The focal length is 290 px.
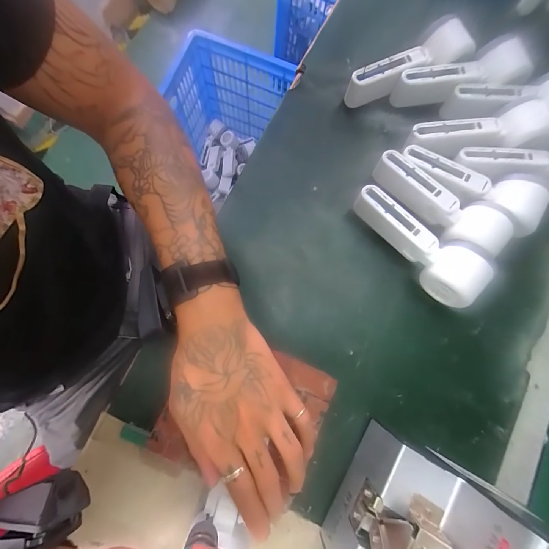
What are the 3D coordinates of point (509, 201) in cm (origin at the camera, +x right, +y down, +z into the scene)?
(26.4, -8.2, 32.6)

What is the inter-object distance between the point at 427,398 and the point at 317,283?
0.178 metres

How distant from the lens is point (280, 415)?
243 mm

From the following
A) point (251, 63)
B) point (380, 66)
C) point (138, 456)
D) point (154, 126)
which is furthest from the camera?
point (251, 63)

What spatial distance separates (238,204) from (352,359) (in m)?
0.227

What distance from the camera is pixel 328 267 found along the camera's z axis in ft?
1.142

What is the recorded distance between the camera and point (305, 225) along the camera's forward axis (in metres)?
0.361

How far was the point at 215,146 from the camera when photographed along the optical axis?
1035 mm

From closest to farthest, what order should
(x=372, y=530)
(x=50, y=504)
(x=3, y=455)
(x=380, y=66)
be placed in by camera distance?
(x=50, y=504), (x=372, y=530), (x=380, y=66), (x=3, y=455)

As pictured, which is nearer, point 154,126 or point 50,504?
point 50,504

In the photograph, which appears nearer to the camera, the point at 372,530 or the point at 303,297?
the point at 372,530

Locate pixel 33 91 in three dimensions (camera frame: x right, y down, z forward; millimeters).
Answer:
(-186, -142, 225)

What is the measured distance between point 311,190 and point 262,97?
0.655 meters

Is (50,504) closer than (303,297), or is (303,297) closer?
(50,504)

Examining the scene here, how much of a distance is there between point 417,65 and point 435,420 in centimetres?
41.2

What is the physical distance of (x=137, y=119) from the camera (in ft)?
0.870

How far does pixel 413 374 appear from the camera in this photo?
0.332 m

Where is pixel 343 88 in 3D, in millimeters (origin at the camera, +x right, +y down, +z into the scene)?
(91, -246, 383)

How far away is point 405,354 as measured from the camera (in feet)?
1.099

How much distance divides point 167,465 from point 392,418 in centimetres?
24.5

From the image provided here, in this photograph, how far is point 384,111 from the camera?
0.381 m

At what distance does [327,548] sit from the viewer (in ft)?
0.862

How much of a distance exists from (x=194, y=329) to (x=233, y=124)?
972 millimetres
